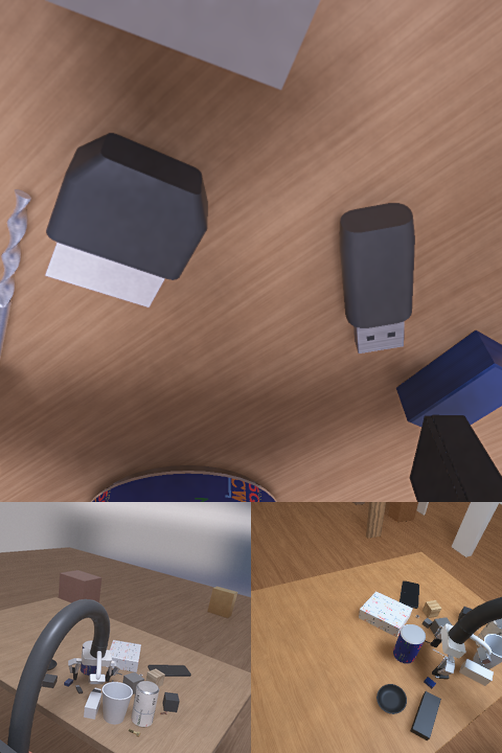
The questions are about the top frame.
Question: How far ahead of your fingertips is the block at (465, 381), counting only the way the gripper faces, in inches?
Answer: Looks like 0.7 in.

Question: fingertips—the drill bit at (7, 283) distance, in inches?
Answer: 2.3 in, roughly.

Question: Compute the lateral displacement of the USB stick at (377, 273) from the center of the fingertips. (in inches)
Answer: Looks like 1.5 in to the right.

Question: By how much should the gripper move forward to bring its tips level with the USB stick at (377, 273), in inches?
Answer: About 0.4 in.

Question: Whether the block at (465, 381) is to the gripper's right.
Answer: Yes

